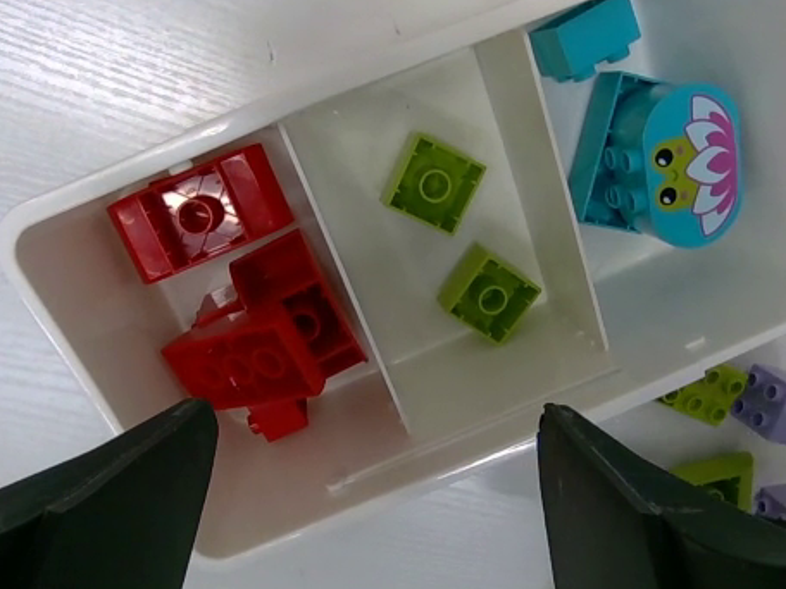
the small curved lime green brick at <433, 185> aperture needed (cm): 3.4
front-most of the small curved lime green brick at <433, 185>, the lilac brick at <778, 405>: small curved lime green brick
